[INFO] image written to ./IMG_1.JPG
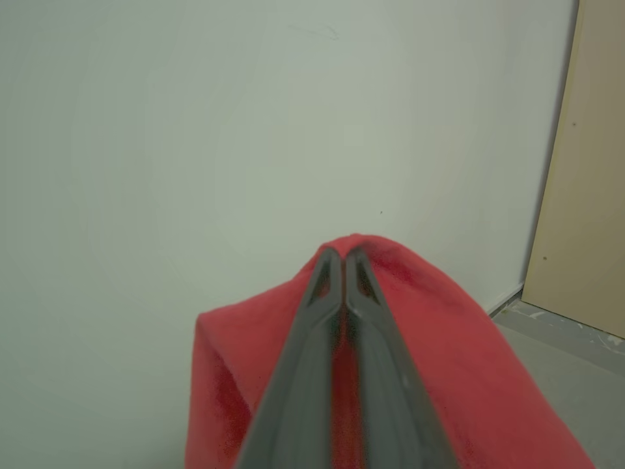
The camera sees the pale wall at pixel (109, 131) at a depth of 35.1 centimetres.
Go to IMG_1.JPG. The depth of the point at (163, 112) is 37.9 centimetres.
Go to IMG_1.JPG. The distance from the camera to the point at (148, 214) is 38.8 centimetres.
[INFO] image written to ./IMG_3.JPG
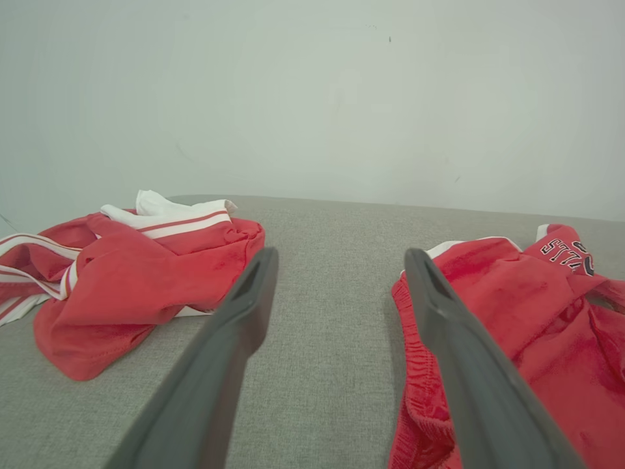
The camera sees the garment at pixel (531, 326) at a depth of 21.5 centimetres.
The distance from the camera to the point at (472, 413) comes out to 5.8 centimetres.
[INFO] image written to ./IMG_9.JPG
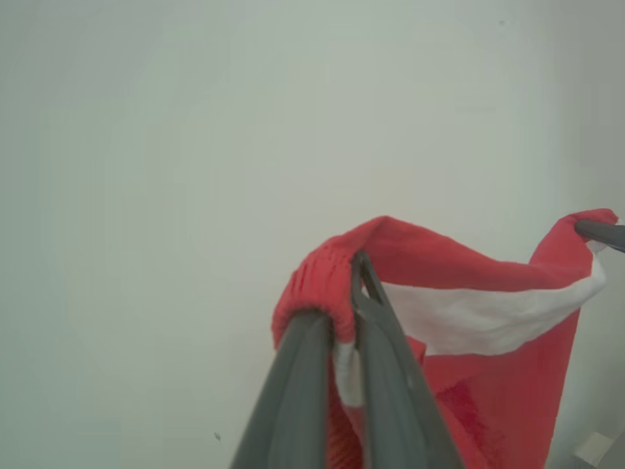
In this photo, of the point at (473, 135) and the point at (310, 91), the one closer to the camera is the point at (310, 91).
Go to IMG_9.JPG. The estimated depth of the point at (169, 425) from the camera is 26.3 centimetres.
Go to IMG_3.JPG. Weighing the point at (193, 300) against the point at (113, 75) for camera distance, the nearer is the point at (193, 300).
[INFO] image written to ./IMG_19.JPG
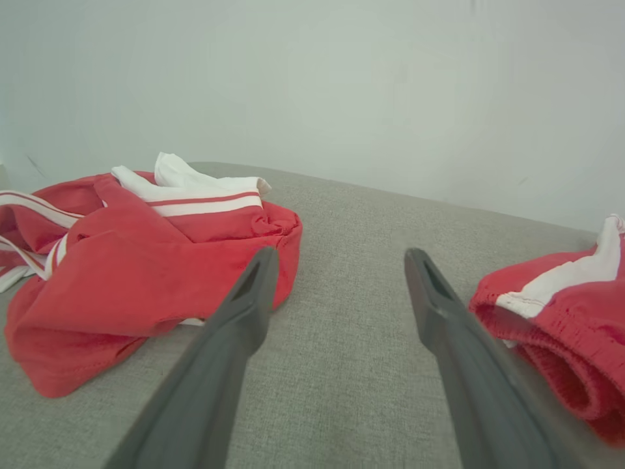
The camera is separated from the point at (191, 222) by 24.2 centimetres.
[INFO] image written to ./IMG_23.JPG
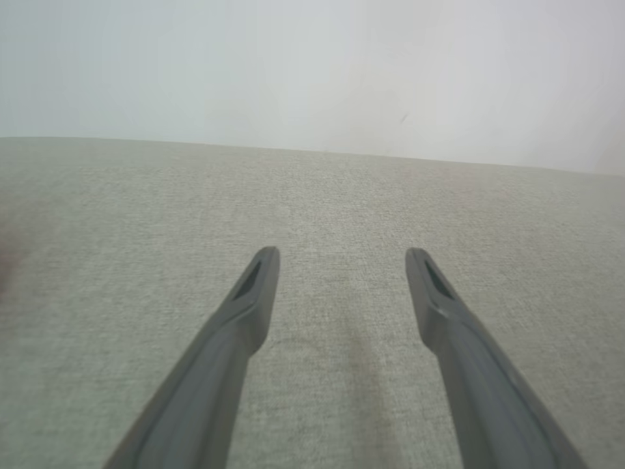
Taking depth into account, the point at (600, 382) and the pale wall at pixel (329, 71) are 45.7 centimetres apart.
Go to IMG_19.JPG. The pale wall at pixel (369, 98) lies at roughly 53.2 centimetres from the camera.
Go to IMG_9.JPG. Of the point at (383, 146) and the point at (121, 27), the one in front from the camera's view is the point at (121, 27).
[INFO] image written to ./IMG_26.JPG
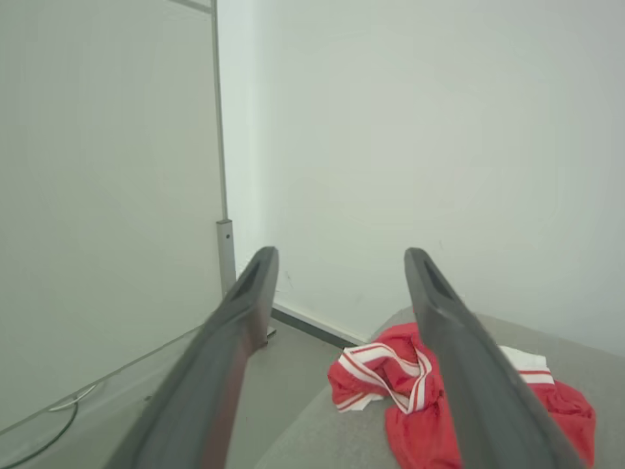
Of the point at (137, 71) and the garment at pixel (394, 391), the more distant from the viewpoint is the point at (137, 71).
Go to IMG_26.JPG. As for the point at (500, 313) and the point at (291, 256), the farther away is the point at (291, 256).
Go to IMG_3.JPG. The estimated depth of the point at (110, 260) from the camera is 24.2 centimetres.
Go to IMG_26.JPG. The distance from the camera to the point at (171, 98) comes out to 75.0 centimetres.
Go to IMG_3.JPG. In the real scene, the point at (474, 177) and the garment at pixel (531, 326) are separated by 51.0 centimetres, point to point.
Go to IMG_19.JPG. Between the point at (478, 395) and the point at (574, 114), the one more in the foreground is the point at (478, 395).
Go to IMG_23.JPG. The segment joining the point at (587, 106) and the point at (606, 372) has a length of 61.3 centimetres.
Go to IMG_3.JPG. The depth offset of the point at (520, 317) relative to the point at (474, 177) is -43.2 centimetres.
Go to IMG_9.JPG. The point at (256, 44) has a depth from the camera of 35.9 centimetres.
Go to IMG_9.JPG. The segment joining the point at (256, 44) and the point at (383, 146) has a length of 18.6 centimetres.
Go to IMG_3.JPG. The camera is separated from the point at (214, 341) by 7.1 centimetres.
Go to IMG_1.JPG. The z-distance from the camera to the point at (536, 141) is 101.5 centimetres.
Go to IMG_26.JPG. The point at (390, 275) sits 78.8 centimetres from the camera.
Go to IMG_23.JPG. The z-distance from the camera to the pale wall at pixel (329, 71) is 45.6 centimetres.
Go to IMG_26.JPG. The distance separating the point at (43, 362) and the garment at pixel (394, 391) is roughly 71.9 centimetres.
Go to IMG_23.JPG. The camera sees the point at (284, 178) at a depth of 25.6 centimetres.
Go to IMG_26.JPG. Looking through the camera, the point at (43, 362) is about 63.4 centimetres away.
